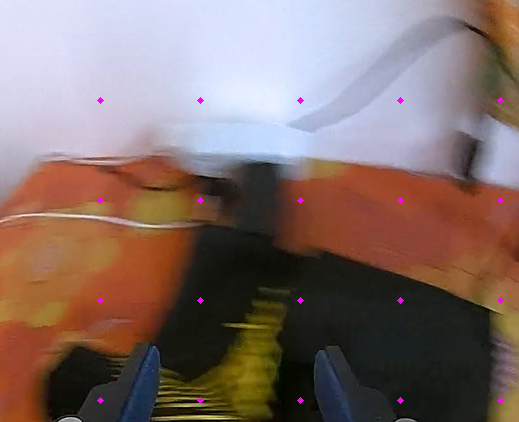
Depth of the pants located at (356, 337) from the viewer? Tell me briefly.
Estimated at 21.8 centimetres.

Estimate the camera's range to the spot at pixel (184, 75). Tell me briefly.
Roughly 34.3 centimetres.

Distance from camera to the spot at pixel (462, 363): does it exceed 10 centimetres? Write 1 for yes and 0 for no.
1

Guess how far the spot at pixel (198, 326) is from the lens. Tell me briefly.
It's roughly 24.9 centimetres from the lens.

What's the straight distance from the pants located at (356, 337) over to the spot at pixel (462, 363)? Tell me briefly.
Estimated: 6.9 centimetres.

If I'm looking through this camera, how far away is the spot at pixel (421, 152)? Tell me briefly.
It's roughly 30.8 centimetres from the lens.

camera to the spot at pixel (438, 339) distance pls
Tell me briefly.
The spot at pixel (438, 339) sits about 20.6 centimetres away.

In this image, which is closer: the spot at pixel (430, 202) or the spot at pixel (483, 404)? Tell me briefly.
I'd say the spot at pixel (483, 404).

